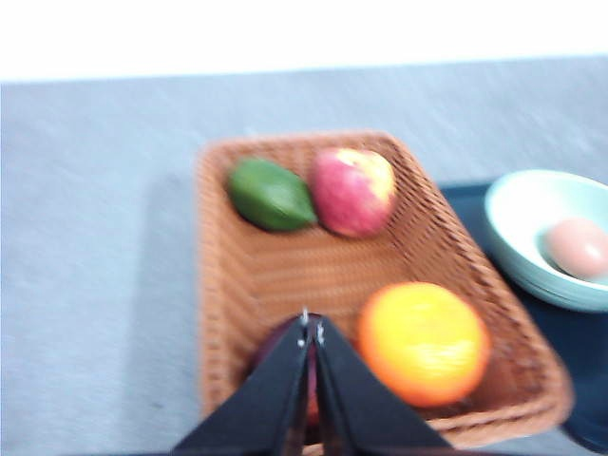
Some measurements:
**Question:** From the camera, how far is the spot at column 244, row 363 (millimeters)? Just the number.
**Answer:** 275

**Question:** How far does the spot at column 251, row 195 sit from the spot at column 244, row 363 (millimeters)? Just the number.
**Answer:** 146

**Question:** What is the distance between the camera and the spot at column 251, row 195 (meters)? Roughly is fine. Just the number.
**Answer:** 0.37

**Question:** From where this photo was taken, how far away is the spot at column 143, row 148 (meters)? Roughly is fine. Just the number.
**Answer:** 0.51

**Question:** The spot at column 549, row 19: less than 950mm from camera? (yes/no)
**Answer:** yes

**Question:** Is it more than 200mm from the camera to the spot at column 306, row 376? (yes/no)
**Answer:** no

